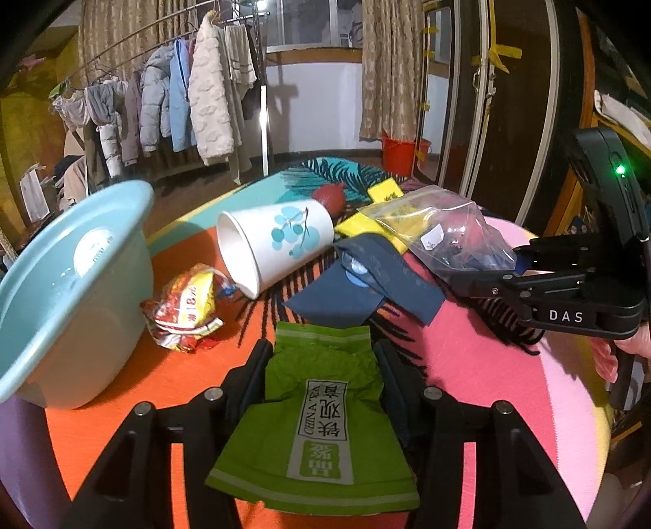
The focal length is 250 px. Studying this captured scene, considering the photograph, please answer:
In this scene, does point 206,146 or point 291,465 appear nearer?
point 291,465

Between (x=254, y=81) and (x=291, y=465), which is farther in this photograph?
(x=254, y=81)

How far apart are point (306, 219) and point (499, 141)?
1002mm

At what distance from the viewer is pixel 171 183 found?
1894 mm

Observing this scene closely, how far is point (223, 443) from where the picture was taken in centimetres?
6.0

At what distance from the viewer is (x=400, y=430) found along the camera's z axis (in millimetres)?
69

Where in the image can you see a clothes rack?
(183, 101)

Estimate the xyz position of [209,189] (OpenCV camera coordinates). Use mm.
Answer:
(-854, -714, 1688)

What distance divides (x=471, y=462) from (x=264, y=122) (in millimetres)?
1396

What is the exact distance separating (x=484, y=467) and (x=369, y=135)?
7.290 feet

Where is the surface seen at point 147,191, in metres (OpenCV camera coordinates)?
(-0.144, -0.075, 0.160)

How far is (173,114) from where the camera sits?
3.197ft

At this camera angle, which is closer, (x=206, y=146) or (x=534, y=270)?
(x=534, y=270)

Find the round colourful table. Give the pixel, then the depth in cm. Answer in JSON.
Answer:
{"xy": [488, 374], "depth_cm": 14.6}

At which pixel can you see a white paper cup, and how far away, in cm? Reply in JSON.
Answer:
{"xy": [272, 240], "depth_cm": 17.6}

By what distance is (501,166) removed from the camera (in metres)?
0.725

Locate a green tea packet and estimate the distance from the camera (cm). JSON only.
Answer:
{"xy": [321, 411], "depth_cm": 8.0}

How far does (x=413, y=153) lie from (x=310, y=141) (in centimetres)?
87.8

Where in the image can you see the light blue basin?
(61, 293)

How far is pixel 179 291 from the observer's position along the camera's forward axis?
147mm

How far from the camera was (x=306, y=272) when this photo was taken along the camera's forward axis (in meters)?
0.226

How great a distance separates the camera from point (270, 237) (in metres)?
0.175
